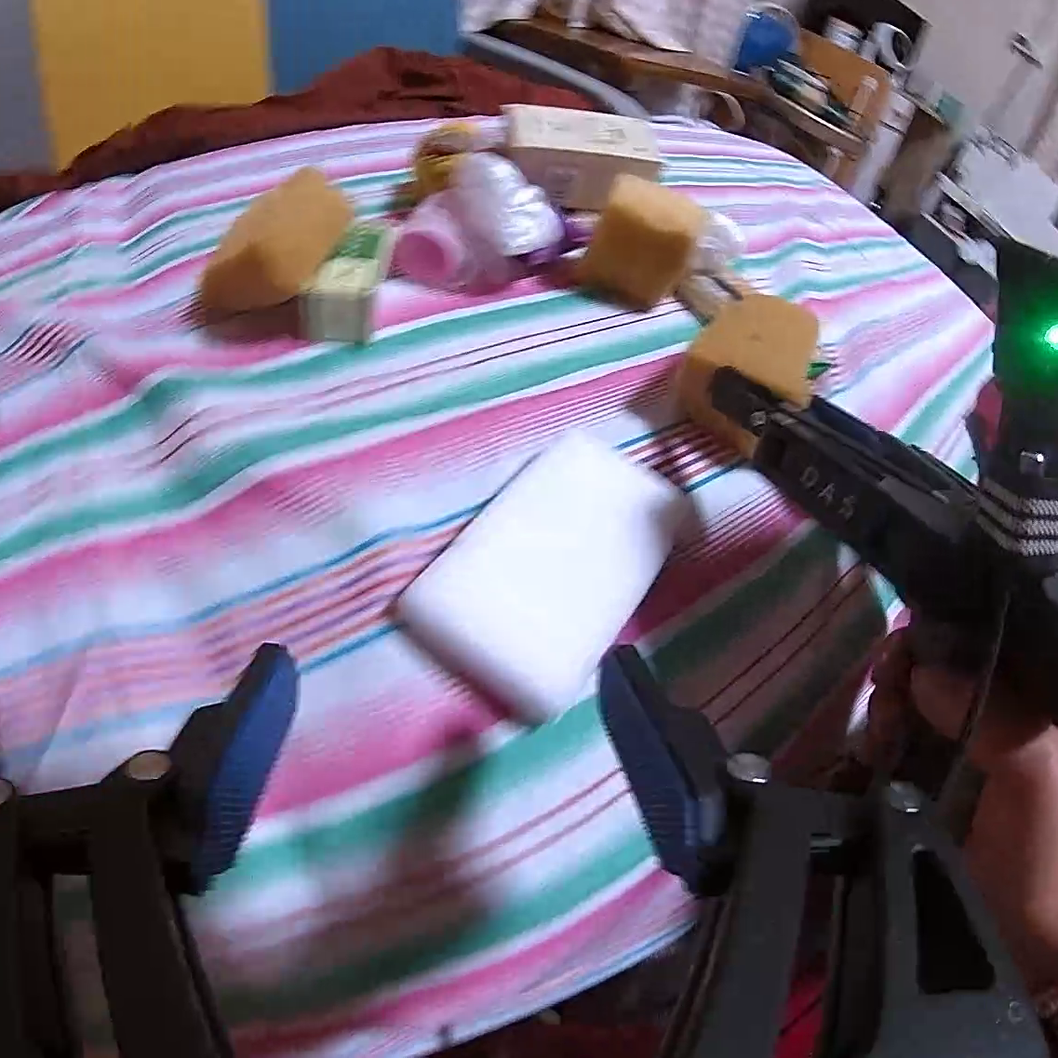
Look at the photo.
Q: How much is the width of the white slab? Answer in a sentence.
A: The white slab measures 62 millimeters across.
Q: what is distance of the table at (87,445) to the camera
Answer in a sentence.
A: Relative to the camera, the table sits at a depth of 208 millimeters.
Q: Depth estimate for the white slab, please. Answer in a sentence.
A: The white slab has a depth from the camera of 182 millimeters.
